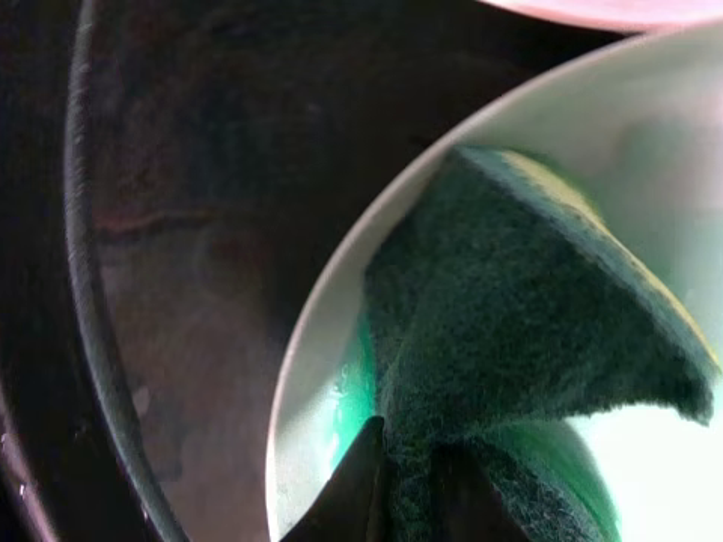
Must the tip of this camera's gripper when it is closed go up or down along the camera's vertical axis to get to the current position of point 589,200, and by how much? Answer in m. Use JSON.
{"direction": "up", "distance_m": 0.048}

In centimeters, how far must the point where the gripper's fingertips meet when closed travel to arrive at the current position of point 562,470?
3.6

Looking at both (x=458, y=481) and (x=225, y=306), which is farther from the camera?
(x=225, y=306)

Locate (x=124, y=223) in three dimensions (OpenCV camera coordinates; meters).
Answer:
(-0.058, -0.012, 0.127)

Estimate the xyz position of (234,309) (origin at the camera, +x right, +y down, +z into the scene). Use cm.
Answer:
(-3.1, 0.9, 12.3)

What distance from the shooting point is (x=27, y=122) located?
12.9cm

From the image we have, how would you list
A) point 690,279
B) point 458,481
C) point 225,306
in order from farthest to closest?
point 225,306 → point 690,279 → point 458,481

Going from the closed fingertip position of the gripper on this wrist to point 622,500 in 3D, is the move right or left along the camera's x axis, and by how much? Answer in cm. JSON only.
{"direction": "right", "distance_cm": 4.8}

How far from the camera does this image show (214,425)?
0.427 feet

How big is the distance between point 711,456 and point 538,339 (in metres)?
0.049

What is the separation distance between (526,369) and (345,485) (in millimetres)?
37

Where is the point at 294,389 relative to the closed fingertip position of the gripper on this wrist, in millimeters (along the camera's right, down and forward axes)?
(-23, -8, 15)

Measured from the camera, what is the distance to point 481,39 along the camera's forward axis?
0.097 m

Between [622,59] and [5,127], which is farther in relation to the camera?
[5,127]

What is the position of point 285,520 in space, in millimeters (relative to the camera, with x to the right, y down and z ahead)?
(-18, 60, 119)

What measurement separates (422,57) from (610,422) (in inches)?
3.38

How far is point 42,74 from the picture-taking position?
12.5cm

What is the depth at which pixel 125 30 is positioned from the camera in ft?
0.386

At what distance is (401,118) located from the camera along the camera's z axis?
0.103 metres

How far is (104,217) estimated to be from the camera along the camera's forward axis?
0.128m

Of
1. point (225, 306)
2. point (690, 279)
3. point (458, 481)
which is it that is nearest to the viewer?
point (458, 481)

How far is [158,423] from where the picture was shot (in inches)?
5.31

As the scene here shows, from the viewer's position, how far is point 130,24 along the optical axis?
11.7 cm

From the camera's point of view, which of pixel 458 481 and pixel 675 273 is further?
pixel 675 273

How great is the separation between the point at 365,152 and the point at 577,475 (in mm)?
83

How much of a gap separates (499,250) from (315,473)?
6.8 cm

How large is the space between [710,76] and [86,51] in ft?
0.438
